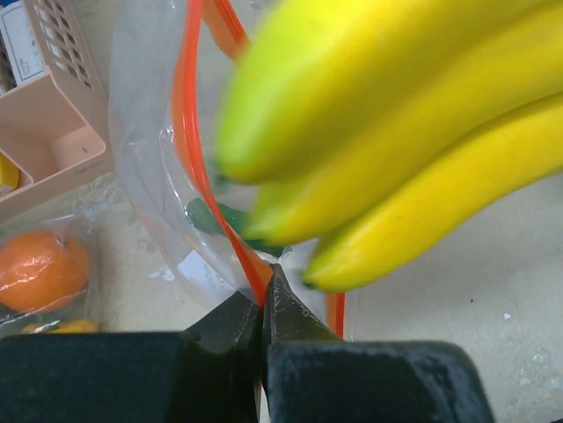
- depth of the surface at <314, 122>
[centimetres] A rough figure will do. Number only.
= 8
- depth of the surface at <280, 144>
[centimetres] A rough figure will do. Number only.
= 8
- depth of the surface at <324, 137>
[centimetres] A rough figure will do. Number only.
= 8
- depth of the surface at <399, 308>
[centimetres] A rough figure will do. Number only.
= 33
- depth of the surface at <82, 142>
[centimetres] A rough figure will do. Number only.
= 38
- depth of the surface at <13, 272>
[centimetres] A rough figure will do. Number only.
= 30
